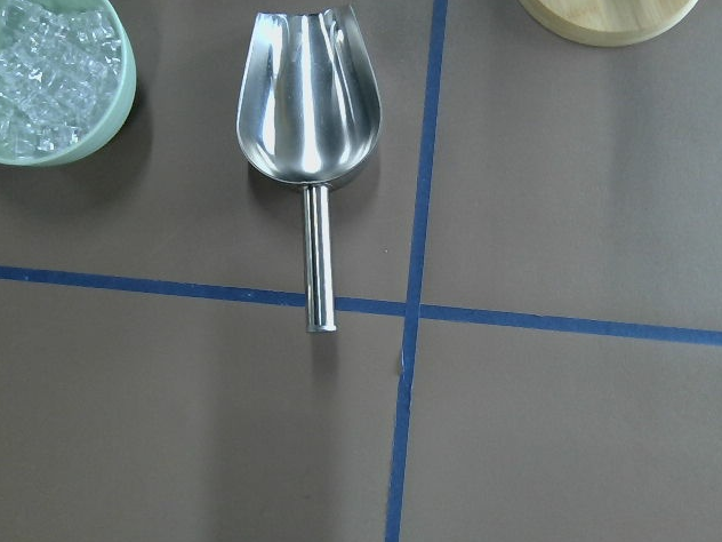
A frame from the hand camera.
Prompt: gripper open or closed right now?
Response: Can't tell, gripper isn't in view

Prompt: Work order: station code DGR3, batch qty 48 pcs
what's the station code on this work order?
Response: DGR3

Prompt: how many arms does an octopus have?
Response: An octopus has eight arms.

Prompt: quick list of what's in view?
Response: Metal scoop, pale green bowl of clear cubes, round wooden item, tape lines

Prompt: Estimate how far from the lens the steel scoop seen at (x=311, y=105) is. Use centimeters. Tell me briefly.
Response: Depth: 36.9 cm.

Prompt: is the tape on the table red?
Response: No, it's blue

